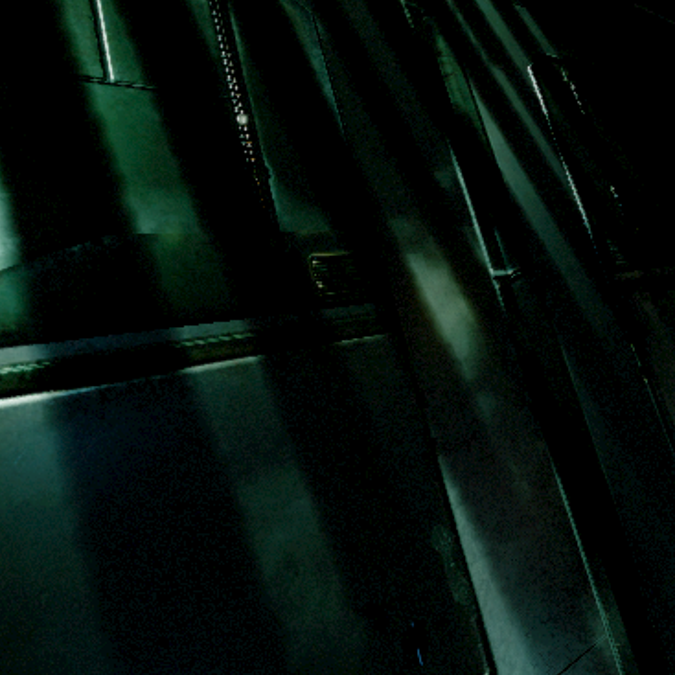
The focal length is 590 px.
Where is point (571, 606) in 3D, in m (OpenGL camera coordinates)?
(0.47, -0.54, -1.36)

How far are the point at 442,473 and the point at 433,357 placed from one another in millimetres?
230

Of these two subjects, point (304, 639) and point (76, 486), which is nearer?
point (76, 486)

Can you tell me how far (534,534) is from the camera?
1348 millimetres

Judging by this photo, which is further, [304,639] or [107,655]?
[304,639]

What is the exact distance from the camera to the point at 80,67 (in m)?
0.92

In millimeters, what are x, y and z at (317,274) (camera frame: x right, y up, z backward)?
(-43, 125, -1130)

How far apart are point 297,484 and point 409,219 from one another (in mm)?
656

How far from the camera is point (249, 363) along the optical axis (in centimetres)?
99

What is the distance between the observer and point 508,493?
1329mm

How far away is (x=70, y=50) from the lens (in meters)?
0.91

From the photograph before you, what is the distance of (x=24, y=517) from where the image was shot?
0.75 meters

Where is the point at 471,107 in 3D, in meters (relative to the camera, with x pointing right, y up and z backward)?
(0.37, 0.65, -1.62)

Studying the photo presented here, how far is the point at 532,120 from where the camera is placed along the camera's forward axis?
1812 mm

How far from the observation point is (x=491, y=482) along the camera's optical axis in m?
1.31

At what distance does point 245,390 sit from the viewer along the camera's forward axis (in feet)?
3.21

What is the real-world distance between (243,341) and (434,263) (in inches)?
22.0

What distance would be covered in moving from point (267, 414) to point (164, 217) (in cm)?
37

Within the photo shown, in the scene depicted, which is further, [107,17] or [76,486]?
[107,17]

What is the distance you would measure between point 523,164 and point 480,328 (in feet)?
1.98

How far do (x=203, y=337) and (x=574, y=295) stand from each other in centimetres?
115
